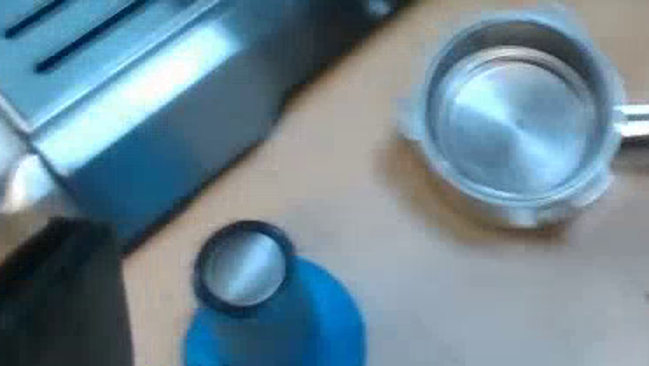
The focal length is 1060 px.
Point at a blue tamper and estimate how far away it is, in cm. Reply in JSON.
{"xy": [268, 330], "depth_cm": 25.0}
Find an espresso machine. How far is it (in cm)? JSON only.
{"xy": [188, 20], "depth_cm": 29.9}
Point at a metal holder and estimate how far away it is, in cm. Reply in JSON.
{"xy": [518, 119], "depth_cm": 32.3}
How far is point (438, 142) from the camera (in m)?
0.31
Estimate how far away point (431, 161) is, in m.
0.30
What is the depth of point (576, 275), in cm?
31.8
